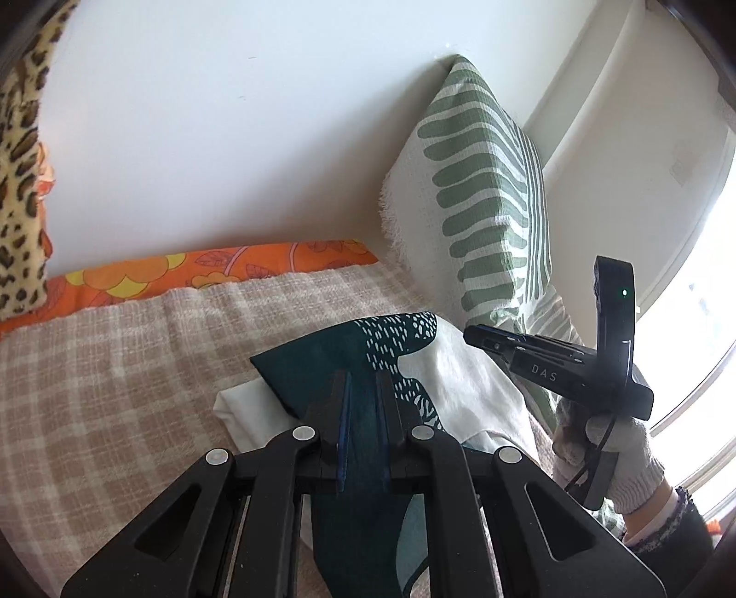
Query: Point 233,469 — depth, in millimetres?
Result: Point 233,469 sits about 63 millimetres away.
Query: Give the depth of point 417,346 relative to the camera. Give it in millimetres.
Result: Roughly 248 millimetres.
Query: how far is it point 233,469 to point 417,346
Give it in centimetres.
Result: Roughly 20.4 centimetres.
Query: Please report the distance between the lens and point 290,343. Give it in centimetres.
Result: I'd say 21.4 centimetres.
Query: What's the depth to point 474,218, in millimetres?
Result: Depth: 432 millimetres.
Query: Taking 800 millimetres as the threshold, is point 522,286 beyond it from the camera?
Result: No
